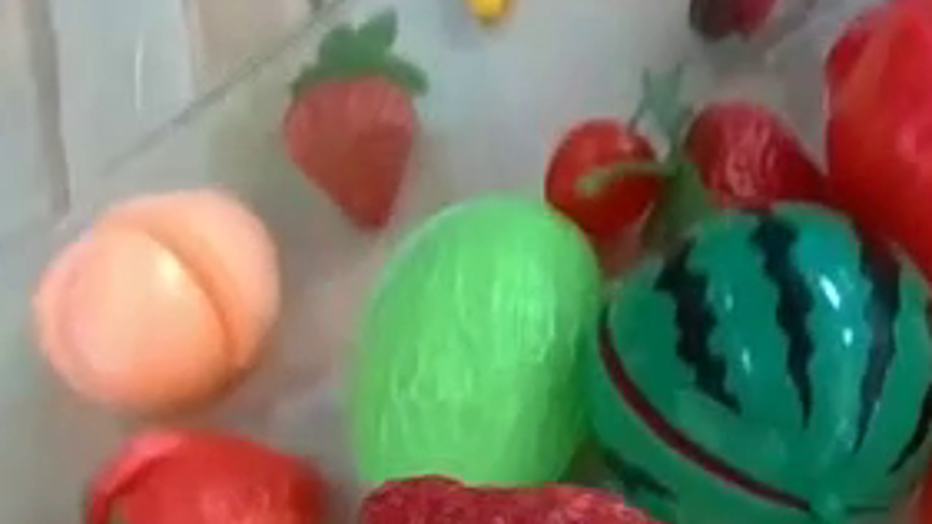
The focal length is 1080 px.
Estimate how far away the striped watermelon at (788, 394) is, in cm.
17.8
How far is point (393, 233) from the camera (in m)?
0.266
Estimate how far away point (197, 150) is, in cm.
29.3
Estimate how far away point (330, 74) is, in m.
0.252
